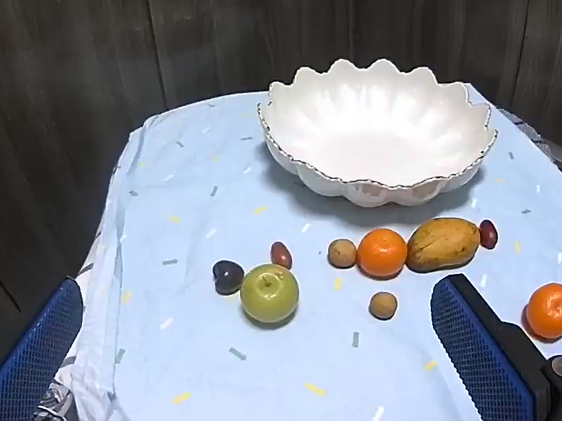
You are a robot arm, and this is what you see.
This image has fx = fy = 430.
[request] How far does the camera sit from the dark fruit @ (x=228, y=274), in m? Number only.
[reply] 0.366
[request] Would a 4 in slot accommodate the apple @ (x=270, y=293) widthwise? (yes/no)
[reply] yes
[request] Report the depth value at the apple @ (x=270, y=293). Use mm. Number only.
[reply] 325
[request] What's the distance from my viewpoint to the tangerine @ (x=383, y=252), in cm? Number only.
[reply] 36.0
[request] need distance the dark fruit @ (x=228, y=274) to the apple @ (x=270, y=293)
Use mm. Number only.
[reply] 55
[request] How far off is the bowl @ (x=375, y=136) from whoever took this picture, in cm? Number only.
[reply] 56.1
